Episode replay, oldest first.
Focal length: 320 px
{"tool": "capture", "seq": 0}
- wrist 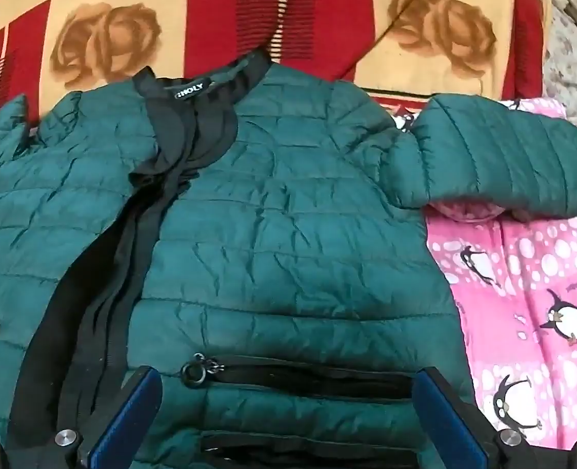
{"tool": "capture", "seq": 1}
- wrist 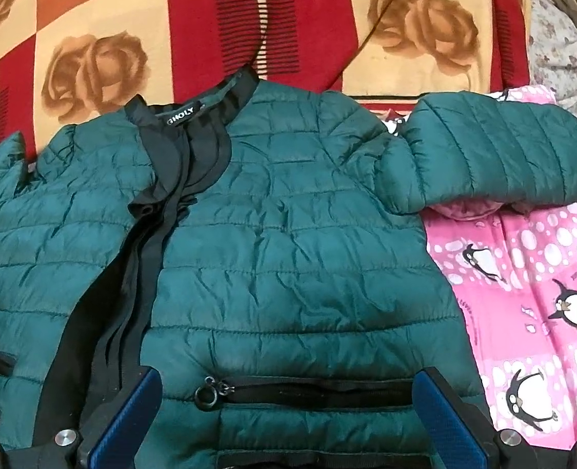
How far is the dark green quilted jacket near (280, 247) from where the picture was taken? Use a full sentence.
The z-distance from the camera to the dark green quilted jacket near (280, 247) is 22.9 cm.
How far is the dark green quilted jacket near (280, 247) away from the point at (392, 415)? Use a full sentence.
Going straight from the dark green quilted jacket near (280, 247) to the point at (392, 415) covers 13.7 cm.
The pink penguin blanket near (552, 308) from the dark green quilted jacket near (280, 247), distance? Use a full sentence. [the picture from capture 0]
The pink penguin blanket near (552, 308) and the dark green quilted jacket near (280, 247) are 26.6 cm apart.
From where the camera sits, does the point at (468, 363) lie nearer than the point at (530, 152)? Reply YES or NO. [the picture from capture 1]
YES
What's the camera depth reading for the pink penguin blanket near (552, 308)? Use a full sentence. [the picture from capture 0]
The pink penguin blanket near (552, 308) sits 22.1 cm from the camera.
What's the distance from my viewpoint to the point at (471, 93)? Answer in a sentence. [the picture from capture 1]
The camera's distance to the point at (471, 93) comes out to 30.3 cm.
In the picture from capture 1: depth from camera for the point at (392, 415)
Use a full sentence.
Relative to the camera, the point at (392, 415) sits at a depth of 13.9 cm.
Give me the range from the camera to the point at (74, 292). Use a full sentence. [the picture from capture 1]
The point at (74, 292) lies at roughly 18.8 cm from the camera.
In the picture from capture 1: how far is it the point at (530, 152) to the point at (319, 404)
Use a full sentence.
Taking depth into account, the point at (530, 152) and the point at (319, 404) are 31.4 cm apart.
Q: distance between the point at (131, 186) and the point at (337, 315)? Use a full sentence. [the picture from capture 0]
The actual distance between the point at (131, 186) and the point at (337, 315) is close to 19.6 cm.
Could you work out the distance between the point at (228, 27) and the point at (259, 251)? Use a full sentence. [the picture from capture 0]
The estimated distance from the point at (259, 251) to the point at (228, 27) is 34.0 cm.
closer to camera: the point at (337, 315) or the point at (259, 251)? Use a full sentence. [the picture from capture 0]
The nearer to the camera, of the point at (337, 315) and the point at (259, 251), is the point at (337, 315).
